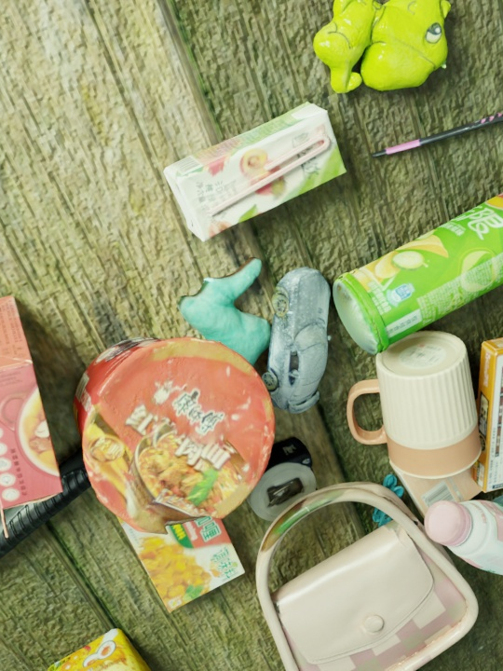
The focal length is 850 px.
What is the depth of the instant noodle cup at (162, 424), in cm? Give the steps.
Edges: (78, 430), (274, 430)
Real size ≈ 14.4 cm
Size in pixels = 274 - 78 = 196 px
Distance from the camera = focal length · real size / size in pixels = 850 · 14.4 / 196 = 62.4 cm
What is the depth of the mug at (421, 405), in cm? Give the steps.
Edges: (420, 331), (420, 478)
Real size ≈ 13.0 cm
Size in pixels = 478 - 331 = 147 px
Distance from the camera = focal length · real size / size in pixels = 850 · 13.0 / 147 = 75.2 cm
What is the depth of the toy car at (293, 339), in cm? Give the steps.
Edges: (307, 267), (289, 412)
Real size ≈ 11.9 cm
Size in pixels = √((307 - 289)² + (412 - 267)²) = 146 px
Distance from the camera = focal length · real size / size in pixels = 850 · 11.9 / 146 = 69.3 cm
